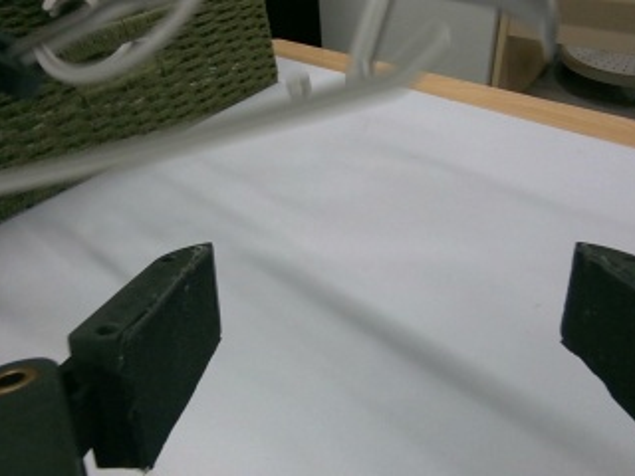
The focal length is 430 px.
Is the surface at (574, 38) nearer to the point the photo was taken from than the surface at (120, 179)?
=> No
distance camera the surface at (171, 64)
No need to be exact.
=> 45 centimeters
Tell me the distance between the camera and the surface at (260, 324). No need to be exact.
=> 28 centimeters
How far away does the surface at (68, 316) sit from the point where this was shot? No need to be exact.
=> 31 centimeters
